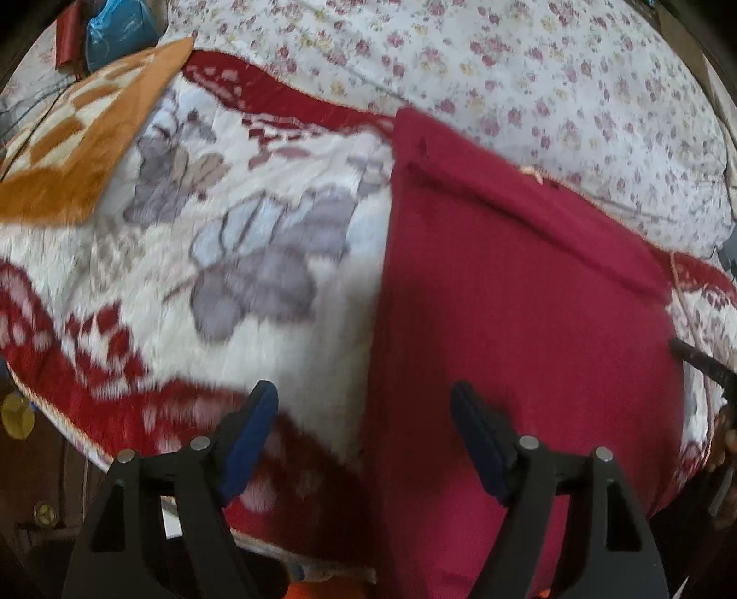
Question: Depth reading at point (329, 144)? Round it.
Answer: 0.28 m

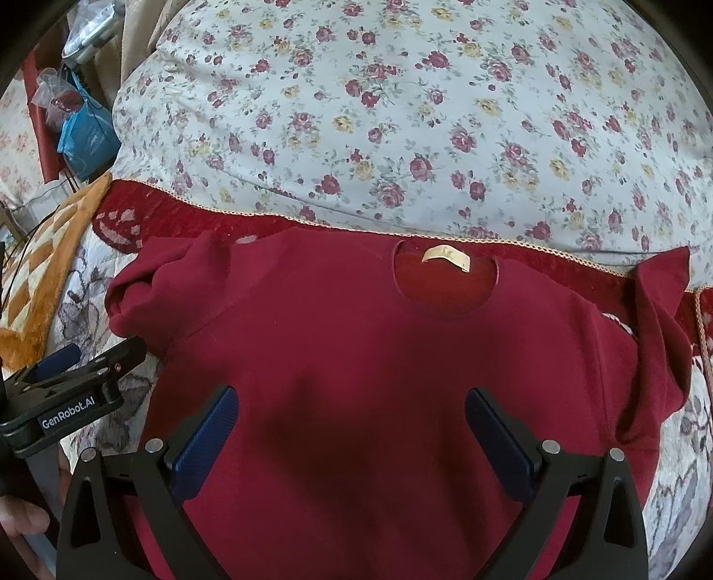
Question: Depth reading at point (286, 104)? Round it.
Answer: 0.29 m

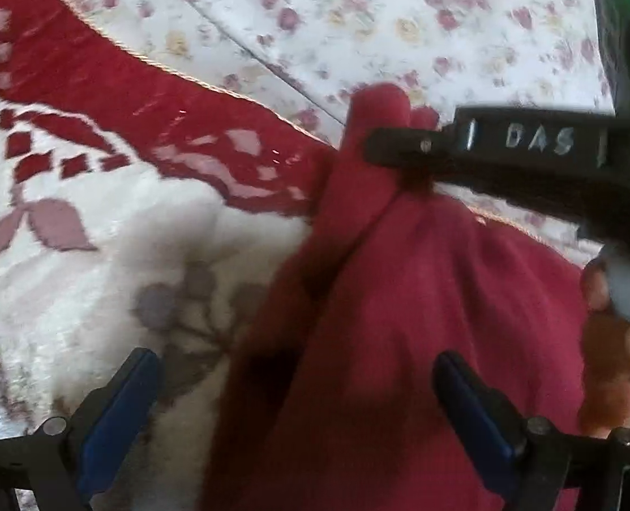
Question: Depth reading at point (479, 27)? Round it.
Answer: 0.26 m

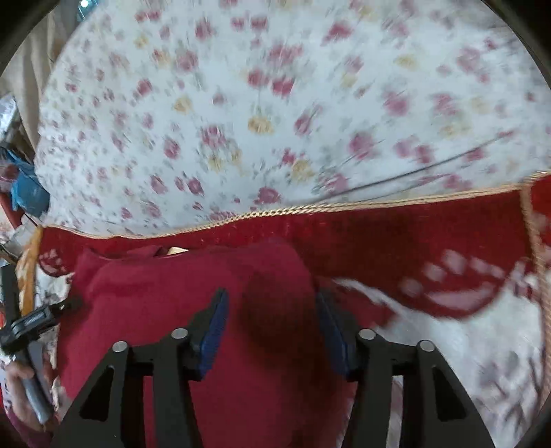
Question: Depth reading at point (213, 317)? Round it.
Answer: 0.09 m

